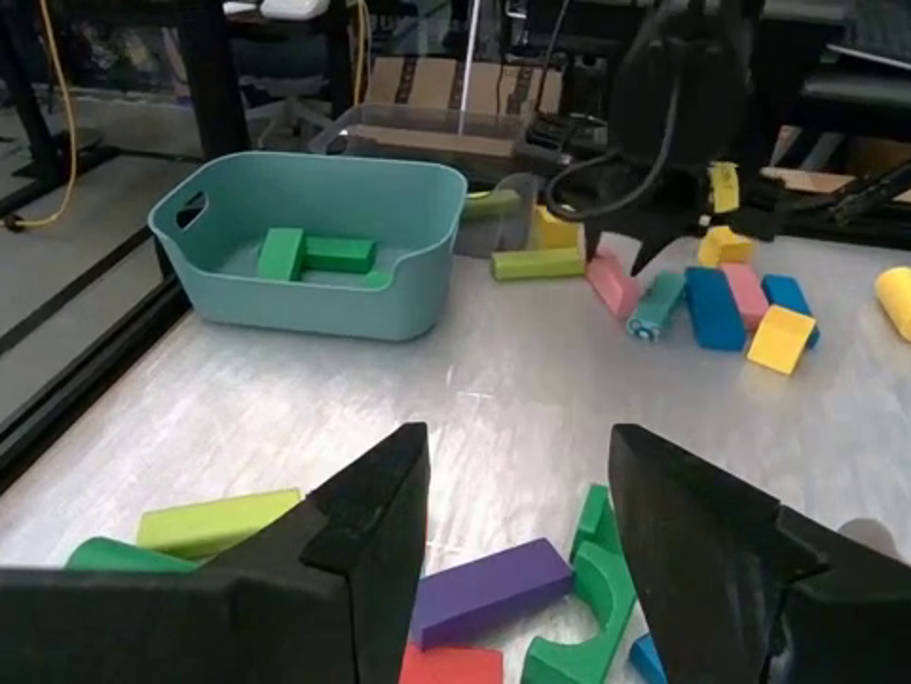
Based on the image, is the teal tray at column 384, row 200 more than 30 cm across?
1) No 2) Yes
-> 1)
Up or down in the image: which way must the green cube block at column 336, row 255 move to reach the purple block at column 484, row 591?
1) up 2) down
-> 2)
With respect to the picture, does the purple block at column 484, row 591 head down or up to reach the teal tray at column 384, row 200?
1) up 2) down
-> 1)
